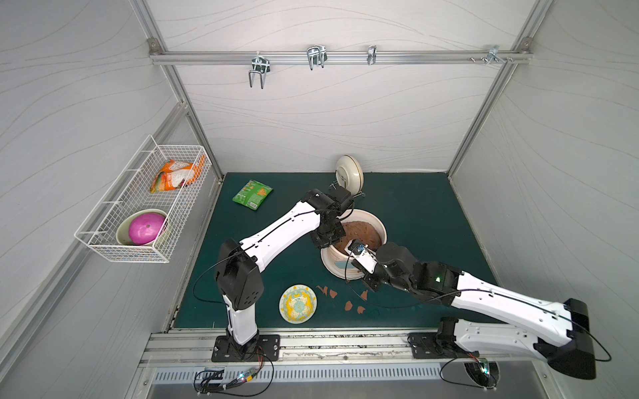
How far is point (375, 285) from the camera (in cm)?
63.4
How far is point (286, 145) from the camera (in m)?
1.16
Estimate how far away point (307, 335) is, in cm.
78.5
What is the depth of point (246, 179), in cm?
119.6
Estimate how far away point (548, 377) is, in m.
0.71
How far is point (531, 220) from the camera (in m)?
0.80
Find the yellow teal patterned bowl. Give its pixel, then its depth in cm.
(298, 303), 82.7 cm
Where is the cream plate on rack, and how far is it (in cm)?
(348, 173), 101.1 cm
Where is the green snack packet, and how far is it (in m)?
(253, 193), 1.120 m
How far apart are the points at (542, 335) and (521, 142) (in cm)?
65.1
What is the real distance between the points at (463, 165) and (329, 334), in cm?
98.2
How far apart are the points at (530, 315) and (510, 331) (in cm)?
13.6
